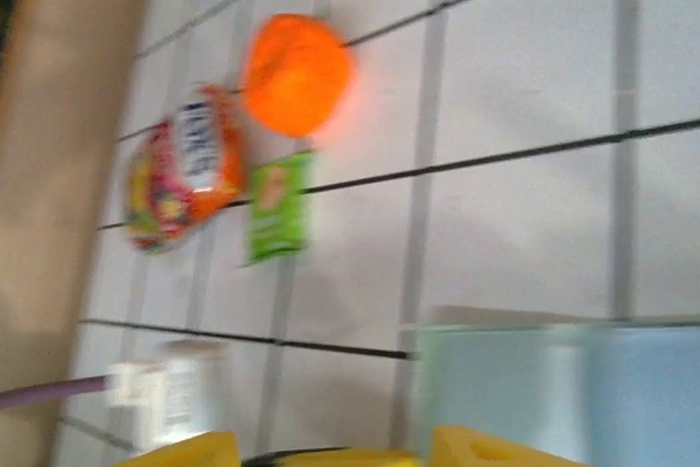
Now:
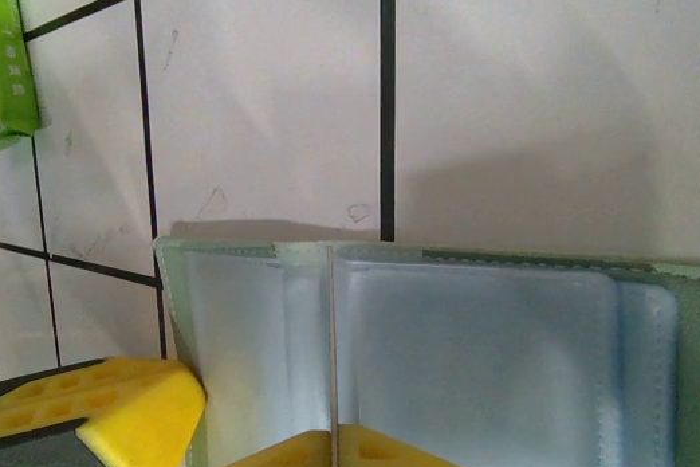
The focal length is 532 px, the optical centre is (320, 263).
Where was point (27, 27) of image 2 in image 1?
[311, 185]
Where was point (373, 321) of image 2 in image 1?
[607, 366]
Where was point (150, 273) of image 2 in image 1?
[393, 348]
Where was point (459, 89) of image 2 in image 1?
[670, 235]
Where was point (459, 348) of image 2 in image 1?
[675, 378]
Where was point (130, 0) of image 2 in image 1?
[413, 177]
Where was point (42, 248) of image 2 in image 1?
[272, 336]
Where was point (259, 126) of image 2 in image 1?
[518, 252]
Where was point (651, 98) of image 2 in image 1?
out of view
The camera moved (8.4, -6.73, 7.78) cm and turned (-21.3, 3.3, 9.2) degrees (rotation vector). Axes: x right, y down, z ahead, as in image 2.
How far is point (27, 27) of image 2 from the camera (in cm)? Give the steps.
Match in image 1: (311, 185)
Lens distortion: small
Corrected for the turn = (311, 185) rotated by (21.3, -3.3, -9.2) degrees = (245, -34)
Disparity in x = 245 - 27 = 218 px
Pixels from centre = 245 - 320 = -75 px
Depth = (focal length * move right - pixels from centre * move ahead) / disparity = (532 * 8.4 - (-75) * 7.78) / 218 = (4468.8 - (-583.5)) / 218 = 5052.3 / 218 = 23.2 cm
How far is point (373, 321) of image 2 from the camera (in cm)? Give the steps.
Match in image 1: (607, 366)
Lens distortion: small
Corrected for the turn = (607, 366) rotated by (21.3, -3.3, -9.2) degrees = (569, 122)
Disparity in y = 122 - 321 = -199 px
Pixels from centre = 122 - 263 = -141 px
Depth = (focal length * move down - pixels from centre * move ahead) / disparity = (532 * (-6.73) - (-141) * 7.78) / (-199) = (-3580.36 - (-1096.98)) / (-199) = -2483.38 / (-199) = 12.5 cm
